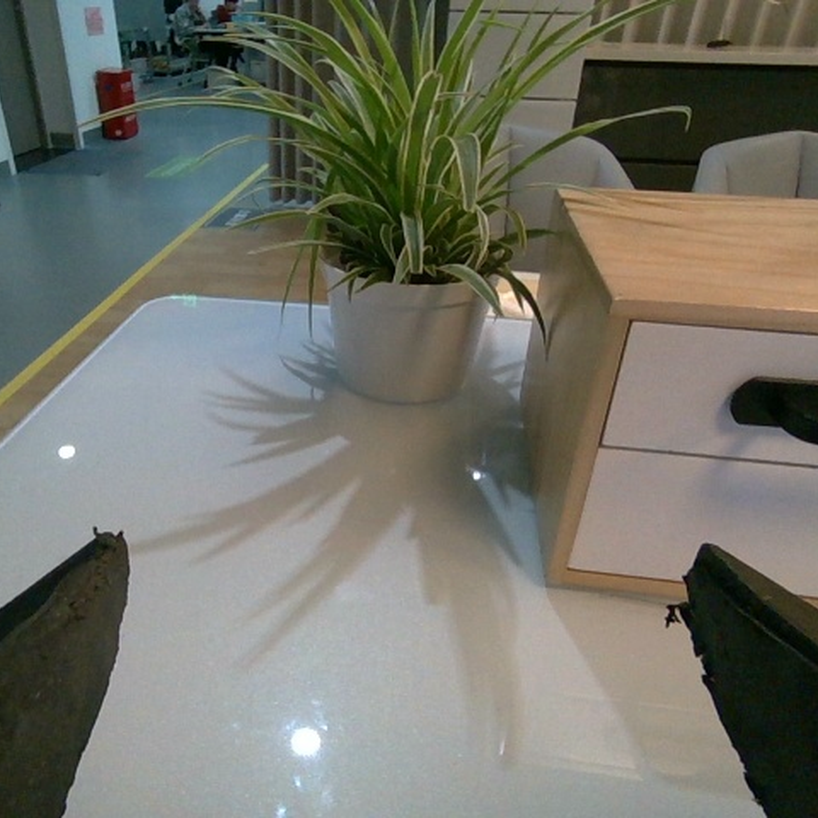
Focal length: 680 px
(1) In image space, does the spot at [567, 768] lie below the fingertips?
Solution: Yes.
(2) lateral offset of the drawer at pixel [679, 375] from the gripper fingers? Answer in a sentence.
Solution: The left/right displacement of the drawer at pixel [679, 375] relative to the tool tip is 17.6 centimeters to the right.
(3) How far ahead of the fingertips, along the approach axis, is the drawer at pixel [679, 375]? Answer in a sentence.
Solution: Looking down the gripper's axis, the fingertips are behind the drawer at pixel [679, 375] by 25.3 centimeters.
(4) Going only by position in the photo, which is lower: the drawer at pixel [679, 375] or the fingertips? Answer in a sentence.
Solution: The fingertips are lower in the photo.
